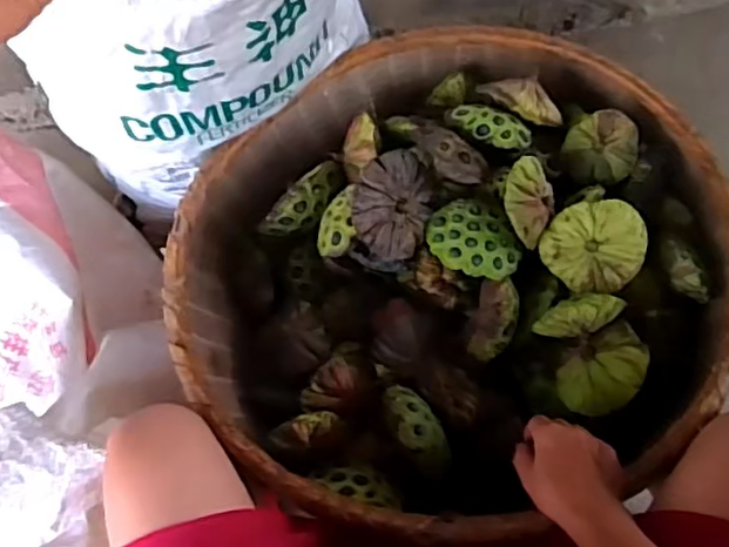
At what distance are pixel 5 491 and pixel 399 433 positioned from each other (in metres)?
0.358

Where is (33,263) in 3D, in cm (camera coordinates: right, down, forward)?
(-41.5, -1.2, 91.5)

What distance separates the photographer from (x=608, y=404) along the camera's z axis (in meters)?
0.701

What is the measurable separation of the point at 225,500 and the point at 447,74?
22.57 inches

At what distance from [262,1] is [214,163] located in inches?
11.35

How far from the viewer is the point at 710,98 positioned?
3.687 ft

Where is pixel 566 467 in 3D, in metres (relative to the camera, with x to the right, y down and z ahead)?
(0.173, 0.167, 0.578)

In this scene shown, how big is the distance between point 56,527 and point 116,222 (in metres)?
0.522

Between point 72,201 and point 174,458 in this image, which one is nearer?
point 174,458

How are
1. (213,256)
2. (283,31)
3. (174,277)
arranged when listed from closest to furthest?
1. (283,31)
2. (174,277)
3. (213,256)

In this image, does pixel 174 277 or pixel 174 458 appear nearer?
pixel 174 458

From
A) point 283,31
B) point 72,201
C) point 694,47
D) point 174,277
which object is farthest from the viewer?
point 694,47

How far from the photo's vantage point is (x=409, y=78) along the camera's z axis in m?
0.902

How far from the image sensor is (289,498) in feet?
2.093

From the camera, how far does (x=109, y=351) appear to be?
2.854ft

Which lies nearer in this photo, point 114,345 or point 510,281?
point 510,281

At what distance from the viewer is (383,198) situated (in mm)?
726

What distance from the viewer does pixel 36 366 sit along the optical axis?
0.952 m

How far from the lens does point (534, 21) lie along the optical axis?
1.212 metres

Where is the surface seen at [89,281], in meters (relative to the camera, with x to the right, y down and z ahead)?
(-0.401, 0.011, 1.058)

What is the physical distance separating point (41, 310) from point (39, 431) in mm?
290

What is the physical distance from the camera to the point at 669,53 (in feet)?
3.799

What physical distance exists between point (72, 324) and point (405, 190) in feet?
1.518
